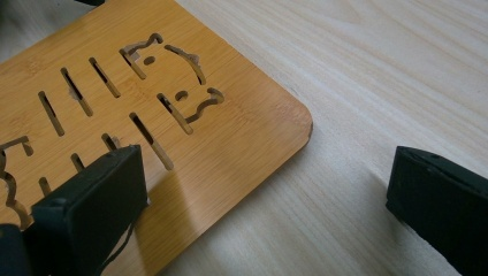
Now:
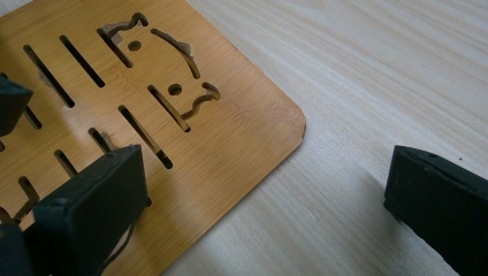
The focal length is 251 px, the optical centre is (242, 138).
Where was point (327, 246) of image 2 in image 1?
out of view
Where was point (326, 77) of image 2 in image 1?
[366, 102]
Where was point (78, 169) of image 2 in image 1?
hidden
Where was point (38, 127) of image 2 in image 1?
moved
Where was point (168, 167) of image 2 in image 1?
moved
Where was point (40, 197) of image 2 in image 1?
hidden
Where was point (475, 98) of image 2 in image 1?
out of view
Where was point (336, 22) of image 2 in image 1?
[375, 38]
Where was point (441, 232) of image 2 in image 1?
on the gripper
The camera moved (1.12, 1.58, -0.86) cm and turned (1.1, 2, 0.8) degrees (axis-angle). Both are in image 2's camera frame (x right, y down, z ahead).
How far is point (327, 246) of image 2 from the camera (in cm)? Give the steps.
In image 1: out of view, so can't triangulate
Depth by eye ≈ 9.3 cm
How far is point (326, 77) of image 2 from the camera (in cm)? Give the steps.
In image 1: (366, 102)
Lens distortion: small
With the camera's turn undone = (366, 102) rotated by (-1.1, -2, -0.8) degrees = (355, 106)
Disparity in x = 355 - 326 = 29 px
Pixels from centre = 355 - 242 = 113 px
Depth = (focal length * move right - pixels from centre * move ahead) / disparity = (251 * 1.12 - 113 * (-0.86)) / 29 = (281.12 - (-97.18)) / 29 = 378.3 / 29 = 13.0 cm
